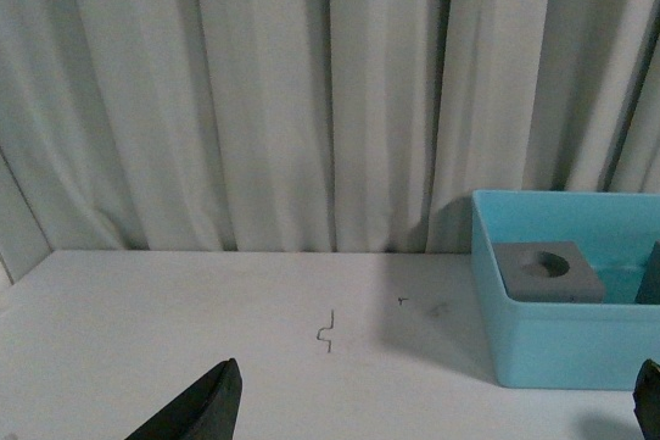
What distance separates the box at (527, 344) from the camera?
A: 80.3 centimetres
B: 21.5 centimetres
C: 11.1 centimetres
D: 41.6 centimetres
D
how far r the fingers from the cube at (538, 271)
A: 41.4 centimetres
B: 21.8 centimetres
A
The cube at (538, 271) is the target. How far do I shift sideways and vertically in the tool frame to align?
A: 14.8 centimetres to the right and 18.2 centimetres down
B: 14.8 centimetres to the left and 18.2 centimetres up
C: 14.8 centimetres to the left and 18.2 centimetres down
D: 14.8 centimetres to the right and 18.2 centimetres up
A
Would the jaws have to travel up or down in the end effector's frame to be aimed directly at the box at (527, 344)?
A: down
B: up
A
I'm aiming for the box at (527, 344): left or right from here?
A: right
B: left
A
